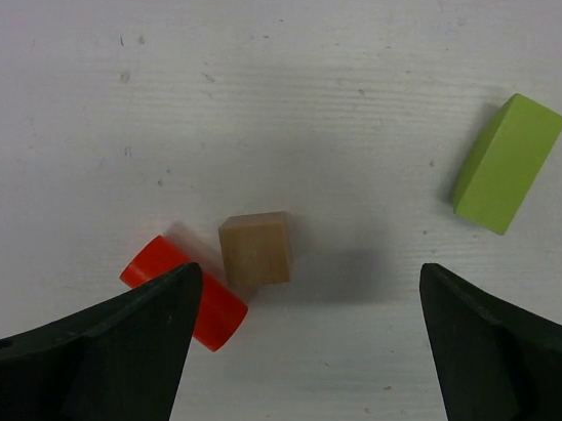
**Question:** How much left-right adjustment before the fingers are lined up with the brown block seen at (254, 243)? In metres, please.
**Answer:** 0.020m to the left or so.

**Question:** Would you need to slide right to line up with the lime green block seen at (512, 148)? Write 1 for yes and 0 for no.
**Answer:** 1

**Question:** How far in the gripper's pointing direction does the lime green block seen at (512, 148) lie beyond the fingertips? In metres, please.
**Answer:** The lime green block seen at (512, 148) is 0.049m ahead.

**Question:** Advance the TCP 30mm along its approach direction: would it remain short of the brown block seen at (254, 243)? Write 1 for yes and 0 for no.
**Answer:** 0

